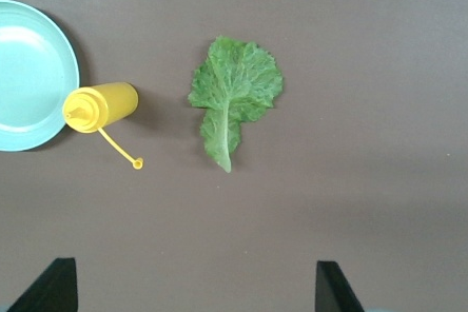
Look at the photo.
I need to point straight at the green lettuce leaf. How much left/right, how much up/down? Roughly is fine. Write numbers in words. One inch right and two inches up.
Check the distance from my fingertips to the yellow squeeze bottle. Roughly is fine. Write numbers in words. Eleven inches.
